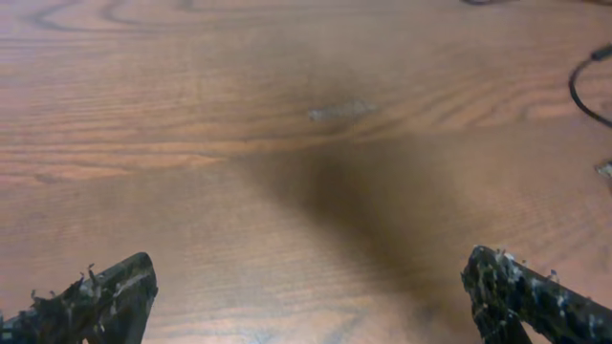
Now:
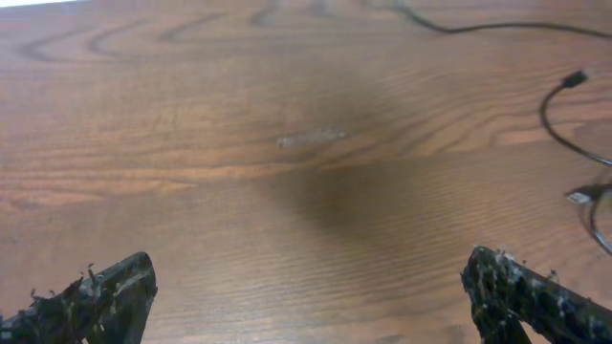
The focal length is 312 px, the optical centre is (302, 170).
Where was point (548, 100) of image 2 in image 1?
[576, 74]
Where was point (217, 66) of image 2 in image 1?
[240, 36]
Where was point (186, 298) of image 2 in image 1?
[225, 271]
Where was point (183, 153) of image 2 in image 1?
[210, 126]
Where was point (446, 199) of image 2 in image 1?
[478, 172]
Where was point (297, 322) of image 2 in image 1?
[337, 293]
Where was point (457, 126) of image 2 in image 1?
[487, 100]
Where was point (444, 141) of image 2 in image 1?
[474, 115]
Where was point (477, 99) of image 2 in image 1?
[506, 73]
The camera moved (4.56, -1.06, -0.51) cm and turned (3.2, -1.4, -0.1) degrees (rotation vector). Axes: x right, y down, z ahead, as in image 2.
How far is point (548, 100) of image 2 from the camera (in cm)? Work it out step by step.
In image 1: (576, 74)
Lens distortion: small
Corrected for the turn = (576, 74) rotated by (-3.2, 1.4, 0.1) degrees = (586, 91)
Disparity in x = 586 - 548 = 38 px
Pixels from centre = 586 - 302 = 284 px
Depth = (focal length · move right - pixels from centre · move ahead) / disparity = (312 · 4.56 - 284 · (-0.51)) / 38 = (1422.72 - (-144.84)) / 38 = 1567.56 / 38 = 41.3 cm
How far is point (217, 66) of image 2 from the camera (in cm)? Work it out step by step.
In image 1: (240, 36)
Lens distortion: small
Corrected for the turn = (240, 36) rotated by (-3.2, 1.4, 0.1) degrees = (249, 57)
Disparity in x = 249 - 217 = 32 px
Pixels from centre = 249 - 302 = -53 px
Depth = (focal length · move right - pixels from centre · move ahead) / disparity = (312 · 4.56 - (-53) · (-0.51)) / 32 = (1422.72 - 27.03) / 32 = 1395.69 / 32 = 43.6 cm
